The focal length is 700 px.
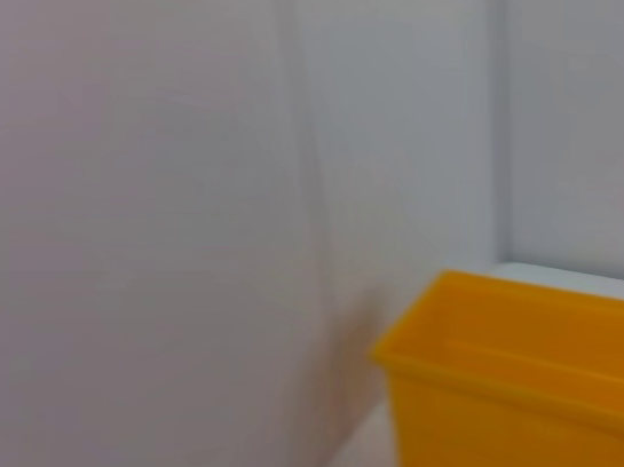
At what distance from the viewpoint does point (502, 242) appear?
80.0 cm

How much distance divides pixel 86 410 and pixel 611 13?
0.648m

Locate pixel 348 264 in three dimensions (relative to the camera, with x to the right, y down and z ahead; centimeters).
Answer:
(2.6, 2.2, 49.3)

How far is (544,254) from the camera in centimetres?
85.0

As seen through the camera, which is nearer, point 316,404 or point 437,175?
point 316,404

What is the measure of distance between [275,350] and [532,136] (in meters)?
0.454

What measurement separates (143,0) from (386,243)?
0.280 m

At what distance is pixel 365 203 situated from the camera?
493 millimetres

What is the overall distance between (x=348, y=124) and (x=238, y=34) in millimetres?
119

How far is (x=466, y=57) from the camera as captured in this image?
58.8 centimetres

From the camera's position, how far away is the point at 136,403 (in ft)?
1.195

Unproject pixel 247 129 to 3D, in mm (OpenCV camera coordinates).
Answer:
(-35, -57, 380)

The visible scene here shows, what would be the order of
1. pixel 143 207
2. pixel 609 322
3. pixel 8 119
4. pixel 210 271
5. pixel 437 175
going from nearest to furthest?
pixel 8 119, pixel 143 207, pixel 210 271, pixel 609 322, pixel 437 175

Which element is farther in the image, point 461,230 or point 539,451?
point 461,230

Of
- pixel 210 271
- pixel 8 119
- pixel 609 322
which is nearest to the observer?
pixel 8 119

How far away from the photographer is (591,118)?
0.775 m

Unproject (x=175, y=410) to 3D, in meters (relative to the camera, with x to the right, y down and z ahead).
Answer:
(-0.076, 0.099, 0.388)

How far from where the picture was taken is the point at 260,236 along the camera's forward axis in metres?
0.407

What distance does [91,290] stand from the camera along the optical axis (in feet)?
1.059

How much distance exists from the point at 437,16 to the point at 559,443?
317 mm

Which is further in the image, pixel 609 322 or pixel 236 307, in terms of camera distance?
pixel 609 322

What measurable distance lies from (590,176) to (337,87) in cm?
46.4

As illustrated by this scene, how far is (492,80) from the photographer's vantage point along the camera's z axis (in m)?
0.643
